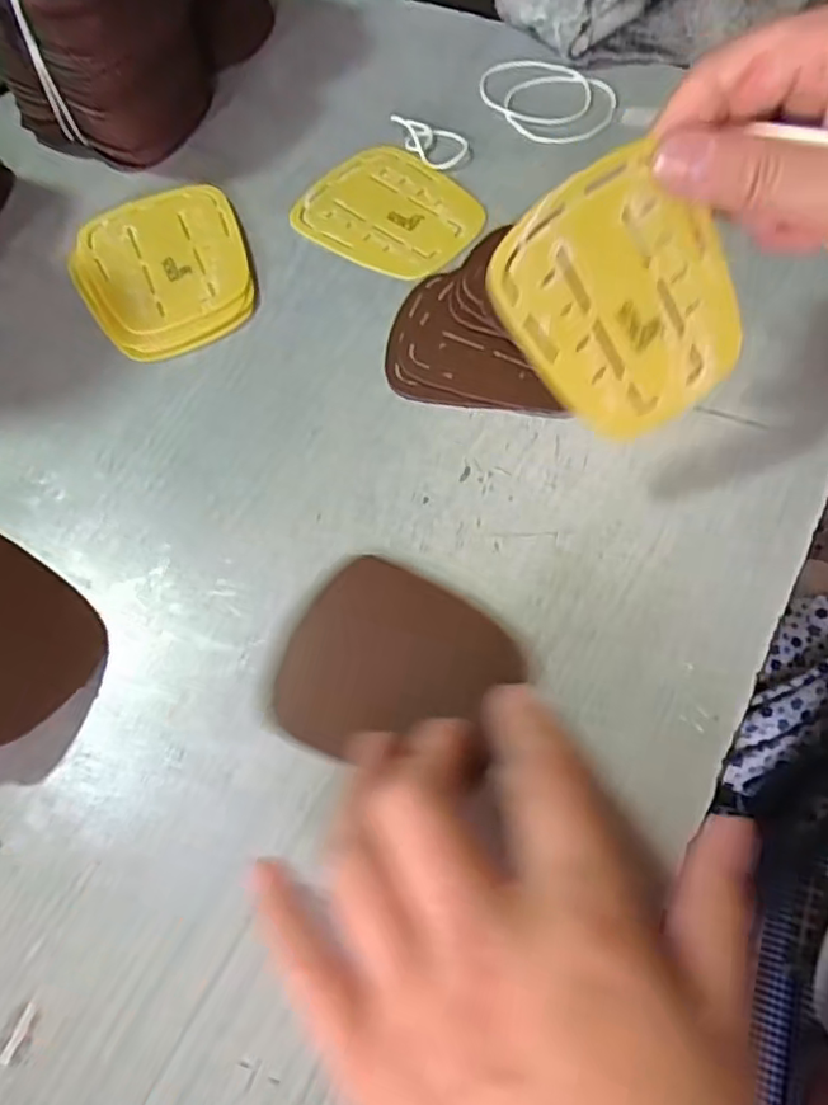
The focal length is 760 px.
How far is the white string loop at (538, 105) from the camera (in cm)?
40.2
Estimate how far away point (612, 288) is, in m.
0.25
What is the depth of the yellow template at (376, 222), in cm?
37.5
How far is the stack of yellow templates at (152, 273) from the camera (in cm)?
35.7
